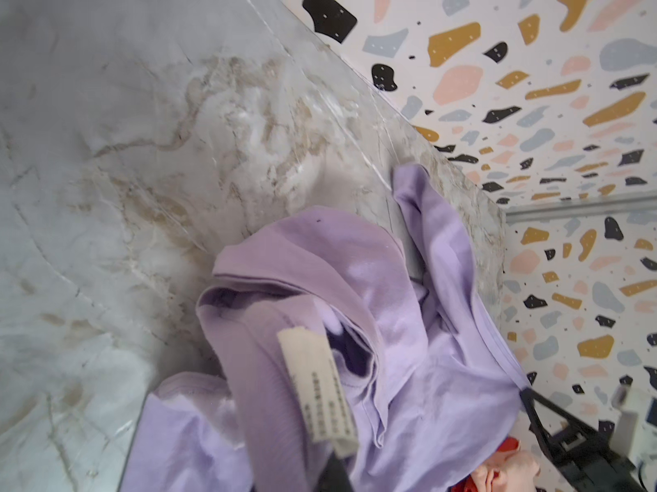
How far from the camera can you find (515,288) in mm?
721

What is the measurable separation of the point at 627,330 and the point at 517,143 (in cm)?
44.2

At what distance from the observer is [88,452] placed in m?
0.134

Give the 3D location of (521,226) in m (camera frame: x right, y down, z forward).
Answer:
(0.478, -0.044, 0.735)

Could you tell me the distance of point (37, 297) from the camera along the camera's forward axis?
0.123m

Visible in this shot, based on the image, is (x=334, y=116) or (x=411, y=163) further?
(x=411, y=163)

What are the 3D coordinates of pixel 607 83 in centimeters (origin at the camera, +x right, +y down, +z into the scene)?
(31.1, -17.1, 34.6)

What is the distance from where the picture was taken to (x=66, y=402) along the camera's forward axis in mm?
129

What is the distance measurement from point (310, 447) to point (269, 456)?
19 millimetres

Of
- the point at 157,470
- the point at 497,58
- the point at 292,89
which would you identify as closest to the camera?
the point at 157,470

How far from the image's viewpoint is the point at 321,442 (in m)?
0.069

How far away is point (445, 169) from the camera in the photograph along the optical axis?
0.465 meters

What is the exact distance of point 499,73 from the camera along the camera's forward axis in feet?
1.113

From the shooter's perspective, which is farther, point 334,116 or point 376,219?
point 376,219

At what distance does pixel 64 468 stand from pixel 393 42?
1.341 ft

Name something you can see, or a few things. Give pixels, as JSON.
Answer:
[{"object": "pale care label", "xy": [316, 384]}]

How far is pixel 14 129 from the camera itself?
0.120 meters

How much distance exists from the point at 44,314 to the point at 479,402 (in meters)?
0.472
